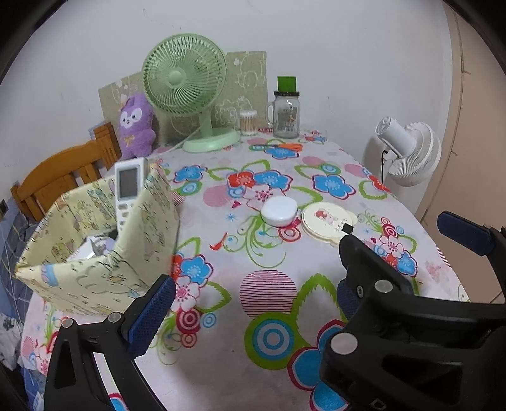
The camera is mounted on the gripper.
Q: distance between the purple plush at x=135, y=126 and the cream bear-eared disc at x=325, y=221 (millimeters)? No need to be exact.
about 577mm
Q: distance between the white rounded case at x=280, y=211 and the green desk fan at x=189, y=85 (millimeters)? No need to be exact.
about 342mm
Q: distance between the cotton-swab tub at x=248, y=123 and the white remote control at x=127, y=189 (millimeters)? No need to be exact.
about 454mm
